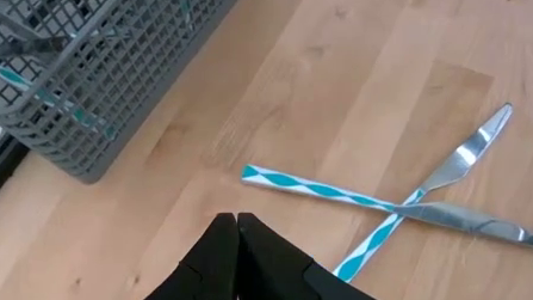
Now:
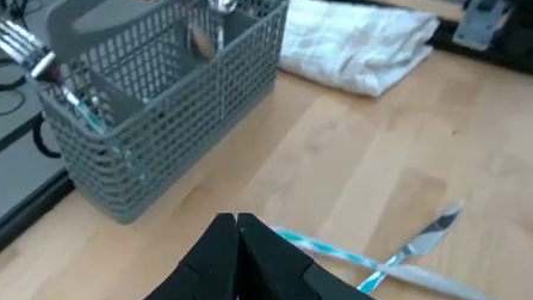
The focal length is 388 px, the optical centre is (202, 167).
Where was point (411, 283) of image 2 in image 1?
[436, 225]
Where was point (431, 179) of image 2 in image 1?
[471, 74]
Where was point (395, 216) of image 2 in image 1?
[419, 134]
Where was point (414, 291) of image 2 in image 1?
[440, 232]
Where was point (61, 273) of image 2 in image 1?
[31, 249]
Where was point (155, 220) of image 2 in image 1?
[126, 174]
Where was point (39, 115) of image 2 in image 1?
hidden
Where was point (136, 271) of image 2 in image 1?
[110, 240]
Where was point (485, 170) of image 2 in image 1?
out of view
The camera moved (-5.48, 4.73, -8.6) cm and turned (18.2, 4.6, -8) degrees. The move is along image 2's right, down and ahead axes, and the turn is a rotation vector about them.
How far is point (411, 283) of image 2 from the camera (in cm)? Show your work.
Same point in image 1: (436, 225)
Lens distortion: small
With the camera's turn undone = (436, 225) rotated by (-18.2, -4.6, 8) degrees = (400, 390)
Shift in y = 390 − 283 = 107 px
Pixels from centre = 390 − 167 = 223 px
Depth = (focal length × move down − pixels from centre × move ahead) / shift = (388 × 4.73 − 223 × (-8.6)) / 107 = (1835.24 − (-1917.8)) / 107 = 3753.04 / 107 = 35.1 cm
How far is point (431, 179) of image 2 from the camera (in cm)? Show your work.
Same point in image 1: (471, 74)
Lens distortion: small
With the camera's turn undone = (471, 74) rotated by (-18.2, -4.6, 8) degrees = (426, 234)
Shift in y = 234 − 179 = 55 px
Pixels from centre = 234 − 167 = 67 px
Depth = (focal length × move down − pixels from centre × move ahead) / shift = (388 × 4.73 − 67 × (-8.6)) / 55 = (1835.24 − (-576.2)) / 55 = 2411.44 / 55 = 43.8 cm
